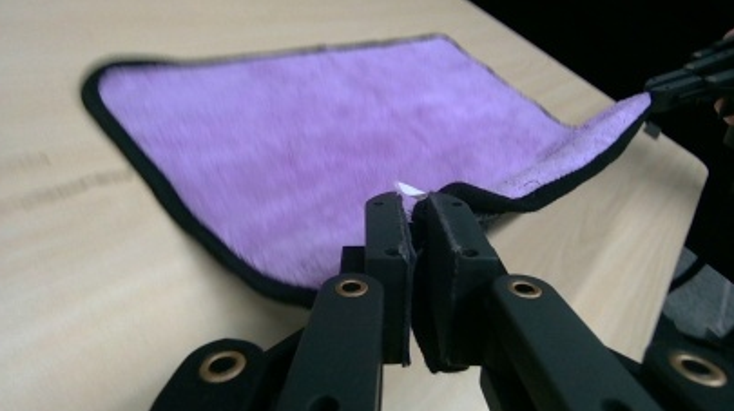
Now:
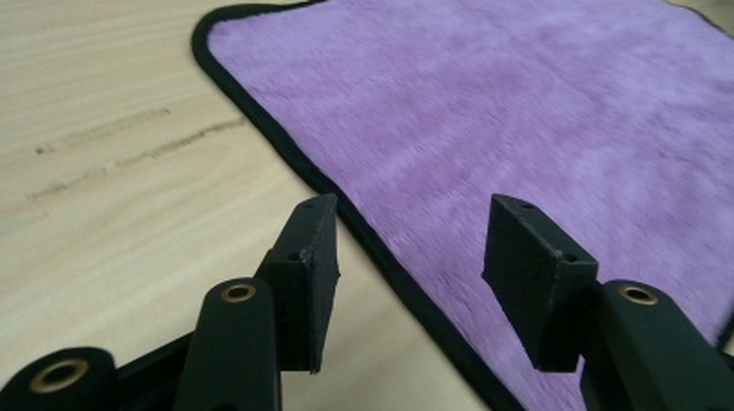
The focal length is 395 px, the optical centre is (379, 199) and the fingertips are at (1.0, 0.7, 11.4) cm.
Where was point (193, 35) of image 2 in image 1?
[84, 83]
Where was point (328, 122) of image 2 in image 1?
[212, 173]
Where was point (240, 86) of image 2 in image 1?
[128, 135]
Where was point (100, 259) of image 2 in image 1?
out of view
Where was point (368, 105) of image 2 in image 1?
[252, 161]
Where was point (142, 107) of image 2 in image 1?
[16, 150]
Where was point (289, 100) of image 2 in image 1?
[176, 152]
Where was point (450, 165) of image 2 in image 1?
[320, 215]
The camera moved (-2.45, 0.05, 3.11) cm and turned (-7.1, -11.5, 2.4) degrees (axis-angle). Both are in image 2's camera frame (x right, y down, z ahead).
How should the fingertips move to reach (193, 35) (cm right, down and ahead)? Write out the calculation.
Same point in image 1: (84, 83)
Lens distortion: small
With the camera's turn undone = (84, 83) rotated by (7.1, 11.5, -2.4) degrees = (179, 55)
Shift in y = 55 - 35 = 20 px
Pixels from centre = 55 - 199 = -144 px
Depth = (focal length * move down - pixels from centre * move ahead) / shift = (395 * 0.05 - (-144) * 3.11) / 20 = (19.75 - (-447.84)) / 20 = 467.59 / 20 = 23.4 cm
Right of the camera = (x - centre x) * depth / focal length = (193 - 379) * 23.4 / 395 = -11.0 cm
Down from the camera = (y - centre y) * depth / focal length = (35 - 199) * 23.4 / 395 = -9.7 cm
Offset = (right, down, depth) - fingertips = (-11.0, -9.7, 23.4) - (1.0, 0.7, 11.4) = (-12.0, -10.4, 12.0) cm
Would closing now pinch that exact spot? no
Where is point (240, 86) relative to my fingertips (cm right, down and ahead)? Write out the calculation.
Same point in image 1: (128, 135)
Lens distortion: small, but the point shifts too little to triangulate reliably
Depth by eye: about 21.4 cm
Right of the camera = (x - centre x) * depth / focal length = (240 - 379) * 21.4 / 395 = -7.5 cm
Down from the camera = (y - centre y) * depth / focal length = (86 - 199) * 21.4 / 395 = -6.1 cm
Offset = (right, down, depth) - fingertips = (-7.5, -6.1, 21.4) - (1.0, 0.7, 11.4) = (-8.5, -6.8, 10.0) cm
Would closing now pinch that exact spot? no
